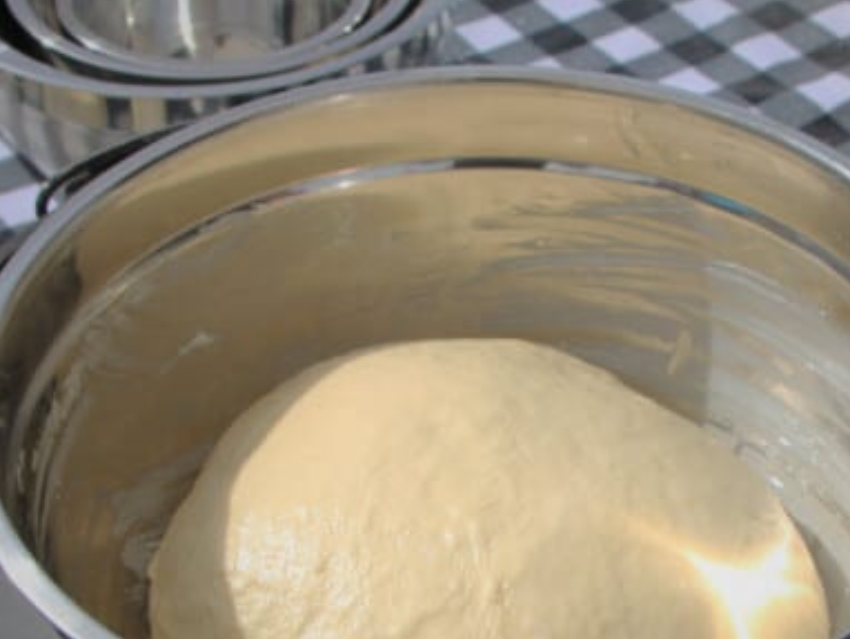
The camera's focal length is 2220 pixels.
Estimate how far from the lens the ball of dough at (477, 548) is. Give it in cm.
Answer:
60.7 cm.
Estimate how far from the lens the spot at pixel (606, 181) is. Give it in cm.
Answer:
67.7 cm.
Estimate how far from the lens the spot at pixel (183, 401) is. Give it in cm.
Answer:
68.4 cm.
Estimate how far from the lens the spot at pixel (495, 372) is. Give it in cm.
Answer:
65.9 cm.
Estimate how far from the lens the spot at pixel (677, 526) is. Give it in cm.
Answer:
62.5 cm.
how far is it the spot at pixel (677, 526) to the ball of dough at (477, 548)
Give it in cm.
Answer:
About 5.9 cm.
